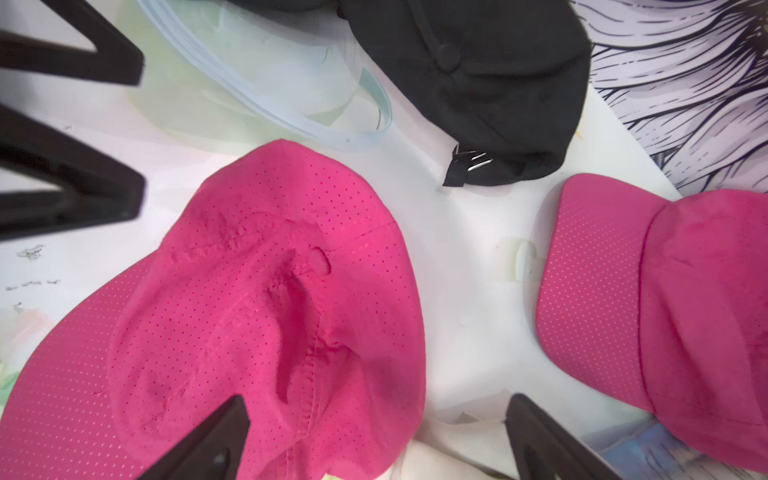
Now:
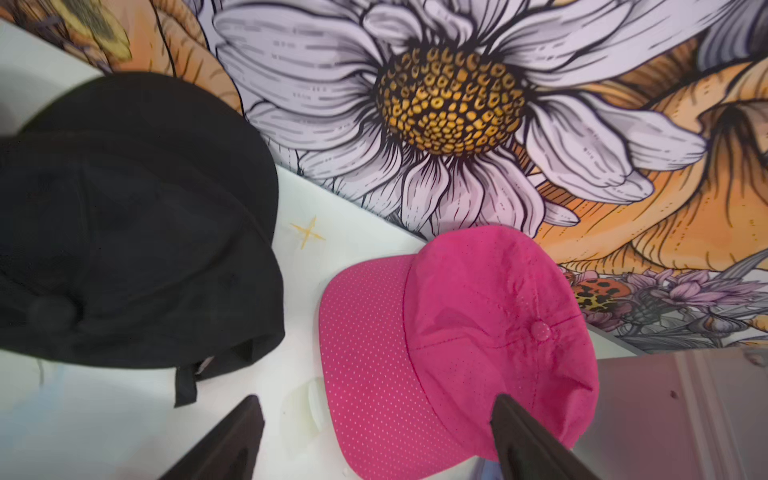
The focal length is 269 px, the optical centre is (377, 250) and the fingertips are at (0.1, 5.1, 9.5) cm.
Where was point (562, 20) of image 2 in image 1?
out of view
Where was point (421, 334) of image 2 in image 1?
[668, 256]
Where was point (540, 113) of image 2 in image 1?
out of view
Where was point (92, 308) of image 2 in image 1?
[463, 67]
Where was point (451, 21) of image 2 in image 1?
out of view
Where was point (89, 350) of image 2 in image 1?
[444, 99]
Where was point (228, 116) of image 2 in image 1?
out of view
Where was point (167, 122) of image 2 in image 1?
out of view
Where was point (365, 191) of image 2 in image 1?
[643, 115]
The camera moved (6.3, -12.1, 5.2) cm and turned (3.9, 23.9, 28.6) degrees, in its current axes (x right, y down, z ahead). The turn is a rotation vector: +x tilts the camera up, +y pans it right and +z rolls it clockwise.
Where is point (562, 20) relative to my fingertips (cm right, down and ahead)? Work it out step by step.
In image 1: out of view, so can't triangulate
Depth by eye ~ 14.3 cm
Right of the camera ~ 9.9 cm
Down from the camera ~ -11.4 cm
Offset = (right, down, depth) - fingertips = (9.9, -11.4, 14.3) - (0.1, 5.1, 9.5) = (9.8, -16.5, 4.8) cm
Between the fingers? no
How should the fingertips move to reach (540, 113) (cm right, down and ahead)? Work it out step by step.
In image 1: out of view, so can't triangulate
Depth by eye ~ 18.1 cm
Right of the camera ~ 11.0 cm
Down from the camera ~ -8.7 cm
Offset = (right, down, depth) - fingertips = (11.0, -8.7, 18.1) - (0.1, 5.1, 9.5) = (10.9, -13.8, 8.6) cm
Between the fingers? no
